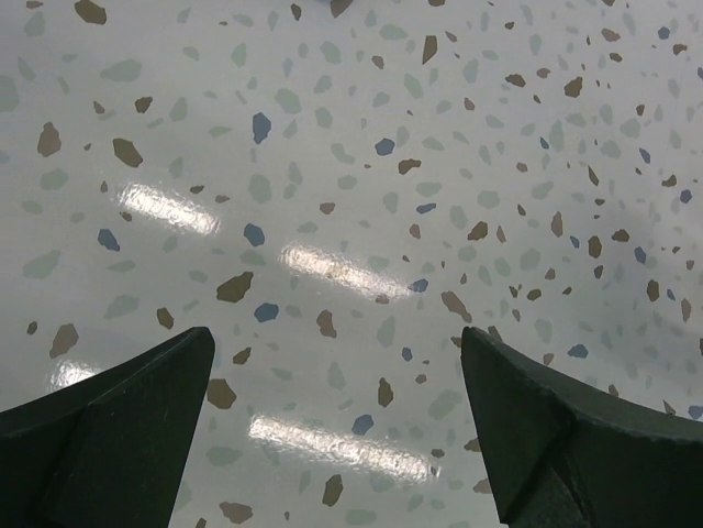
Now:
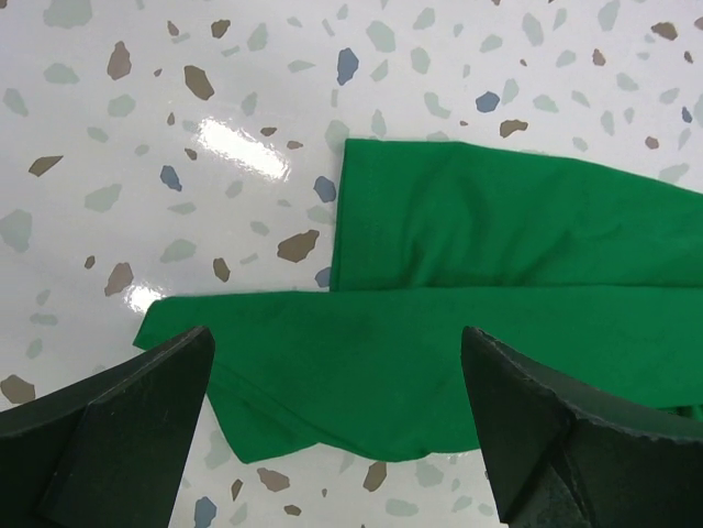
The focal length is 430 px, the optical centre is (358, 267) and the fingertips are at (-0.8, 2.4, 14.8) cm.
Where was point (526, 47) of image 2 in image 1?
[410, 100]
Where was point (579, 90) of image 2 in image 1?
[458, 131]
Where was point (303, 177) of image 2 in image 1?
[233, 226]
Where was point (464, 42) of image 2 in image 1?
[358, 100]
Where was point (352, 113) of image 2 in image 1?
[270, 167]
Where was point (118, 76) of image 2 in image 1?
[48, 153]
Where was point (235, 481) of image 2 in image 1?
[199, 520]
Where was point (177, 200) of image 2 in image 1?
[116, 260]
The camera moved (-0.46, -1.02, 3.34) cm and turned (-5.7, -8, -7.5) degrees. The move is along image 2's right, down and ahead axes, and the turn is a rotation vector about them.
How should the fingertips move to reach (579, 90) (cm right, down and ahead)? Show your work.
Same point in image 1: (458, 131)
Lens distortion: small, but the parallax is too slight for a reliable depth
Depth ≈ 27.1 cm
Right of the camera ≈ 14.1 cm
Down from the camera ≈ -11.3 cm
Offset = (right, down, depth) − fingertips = (14.1, -11.3, 27.1) − (-0.8, 2.4, 14.8) = (14.9, -13.7, 12.3) cm
Between the fingers? no
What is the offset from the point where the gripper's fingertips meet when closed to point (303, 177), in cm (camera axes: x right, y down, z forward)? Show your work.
Same point in image 1: (233, 226)
Lens distortion: small
With the camera's turn undone = (233, 226) rotated by (5.7, 8, 7.5) degrees = (303, 172)
Disparity in y = 172 − 177 = -5 px, too small to triangulate
Depth ≈ 24.8 cm
Right of the camera = (x − centre x) × depth ÷ focal length = (303 − 358) × 24.8 ÷ 430 = -3.2 cm
Down from the camera = (y − centre y) × depth ÷ focal length = (177 − 267) × 24.8 ÷ 430 = -5.2 cm
Offset = (right, down, depth) − fingertips = (-3.2, -5.2, 24.8) − (-0.8, 2.4, 14.8) = (-2.4, -7.6, 10.0) cm
Between the fingers? no
